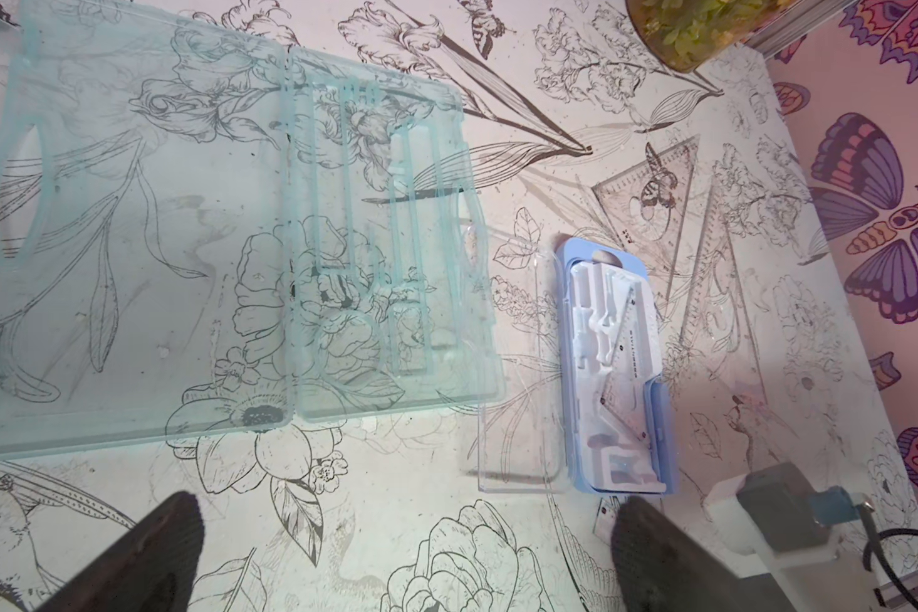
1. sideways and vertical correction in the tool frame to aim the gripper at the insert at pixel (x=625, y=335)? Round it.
19cm right, then 12cm down
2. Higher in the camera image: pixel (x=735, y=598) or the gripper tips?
the gripper tips
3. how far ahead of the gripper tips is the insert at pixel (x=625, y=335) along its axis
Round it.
25cm
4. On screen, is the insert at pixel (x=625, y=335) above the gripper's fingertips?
yes
